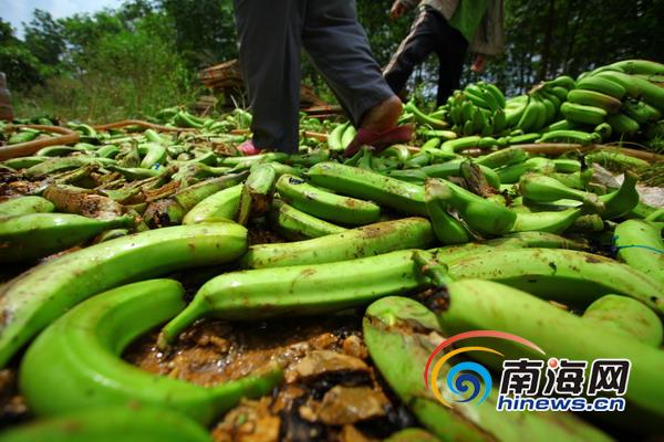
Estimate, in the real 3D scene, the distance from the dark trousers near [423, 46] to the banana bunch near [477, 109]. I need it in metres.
0.567

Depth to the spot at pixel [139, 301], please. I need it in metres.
0.519

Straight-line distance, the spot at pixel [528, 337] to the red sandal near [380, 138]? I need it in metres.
0.794

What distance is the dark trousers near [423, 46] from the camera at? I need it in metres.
1.854

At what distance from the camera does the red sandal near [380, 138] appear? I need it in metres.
1.144

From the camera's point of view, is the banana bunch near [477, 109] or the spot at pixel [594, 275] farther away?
banana bunch near [477, 109]

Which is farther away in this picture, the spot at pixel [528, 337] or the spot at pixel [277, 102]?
spot at pixel [277, 102]

